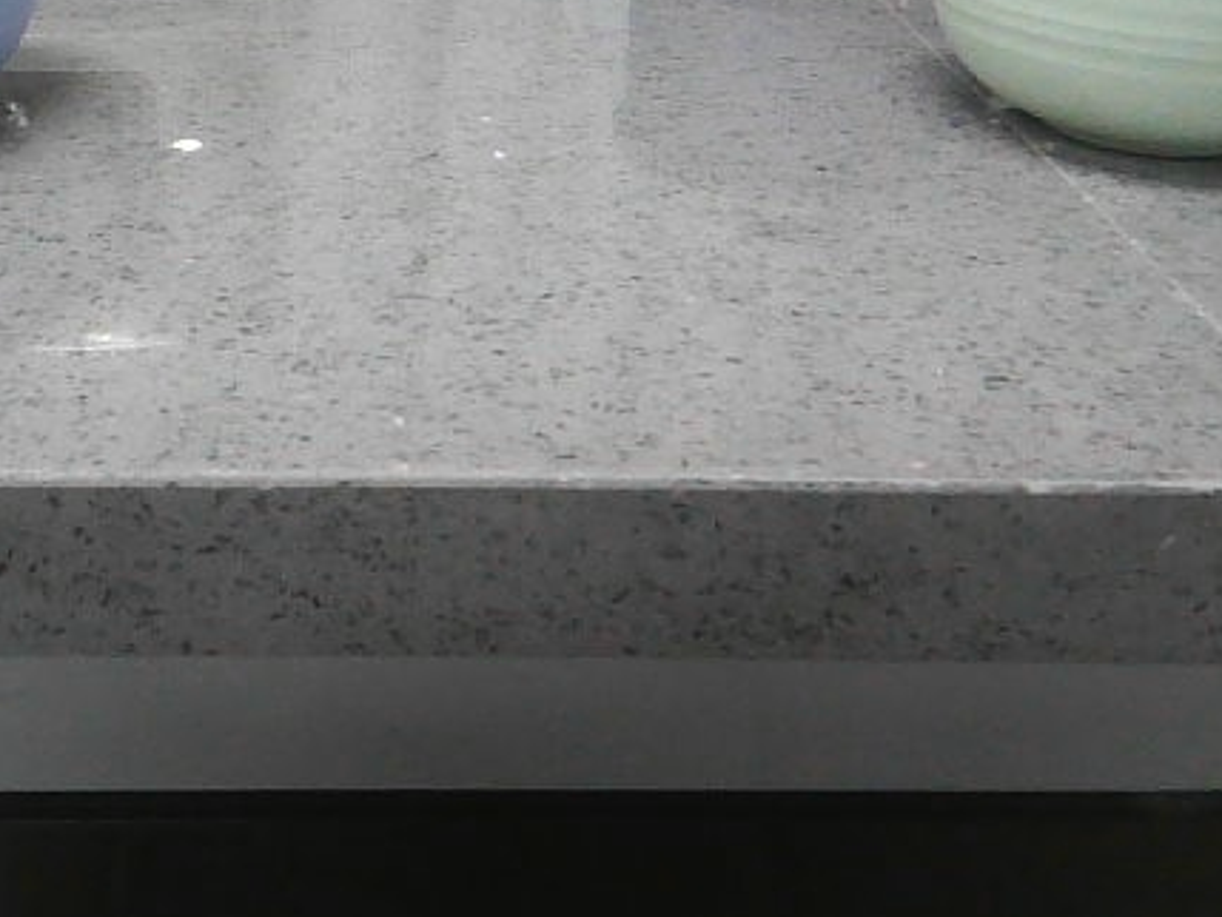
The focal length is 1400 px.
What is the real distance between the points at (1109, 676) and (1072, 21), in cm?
15.8
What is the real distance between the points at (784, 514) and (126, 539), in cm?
11.6
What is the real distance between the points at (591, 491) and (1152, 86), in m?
0.198
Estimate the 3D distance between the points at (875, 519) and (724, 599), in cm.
3.1
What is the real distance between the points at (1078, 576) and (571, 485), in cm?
9.3
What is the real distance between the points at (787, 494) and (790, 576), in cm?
1.8
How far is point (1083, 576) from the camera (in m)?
0.250
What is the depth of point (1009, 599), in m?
0.253
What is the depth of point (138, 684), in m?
0.285
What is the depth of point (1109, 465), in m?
0.245
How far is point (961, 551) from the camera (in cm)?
24.9
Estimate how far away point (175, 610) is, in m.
0.255
